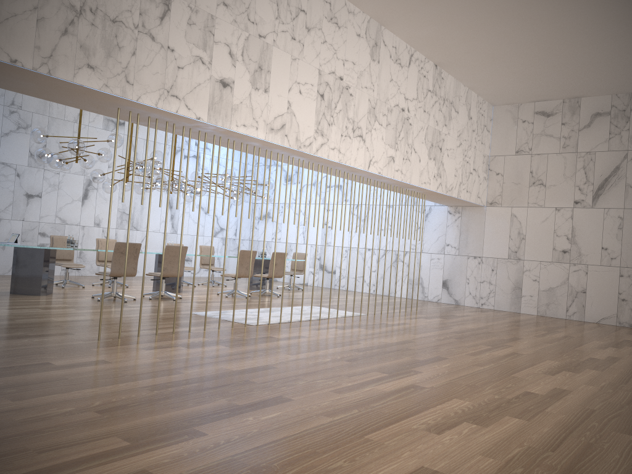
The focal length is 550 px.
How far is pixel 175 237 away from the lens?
15.9 m

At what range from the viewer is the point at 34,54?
480 centimetres

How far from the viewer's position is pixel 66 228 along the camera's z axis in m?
13.3

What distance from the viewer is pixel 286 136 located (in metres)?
7.50

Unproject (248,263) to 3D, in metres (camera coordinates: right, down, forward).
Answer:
(-1.42, 0.55, 11.46)

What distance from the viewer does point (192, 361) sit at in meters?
5.09

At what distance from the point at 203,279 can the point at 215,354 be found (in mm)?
10660

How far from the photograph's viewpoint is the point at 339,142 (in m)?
8.48

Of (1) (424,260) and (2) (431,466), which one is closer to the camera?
(2) (431,466)

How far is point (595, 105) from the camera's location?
12145 mm

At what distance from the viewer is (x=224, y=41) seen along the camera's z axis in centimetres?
653

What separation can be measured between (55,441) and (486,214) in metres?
12.1

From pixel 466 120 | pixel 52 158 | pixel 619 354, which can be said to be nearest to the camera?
pixel 619 354

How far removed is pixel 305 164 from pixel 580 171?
691cm

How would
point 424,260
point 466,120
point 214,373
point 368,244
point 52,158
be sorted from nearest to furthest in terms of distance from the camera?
point 214,373 → point 52,158 → point 466,120 → point 424,260 → point 368,244

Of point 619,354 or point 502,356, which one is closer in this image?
point 502,356

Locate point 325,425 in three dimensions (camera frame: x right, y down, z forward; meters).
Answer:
(0.06, 1.22, 3.53)

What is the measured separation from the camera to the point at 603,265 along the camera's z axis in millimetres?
11832

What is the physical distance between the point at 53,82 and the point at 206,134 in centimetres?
194

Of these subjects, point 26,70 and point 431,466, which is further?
point 26,70

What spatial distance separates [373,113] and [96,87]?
505cm

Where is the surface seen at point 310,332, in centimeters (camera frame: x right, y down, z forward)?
(-7, 129, 735)

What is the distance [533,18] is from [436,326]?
5146 mm
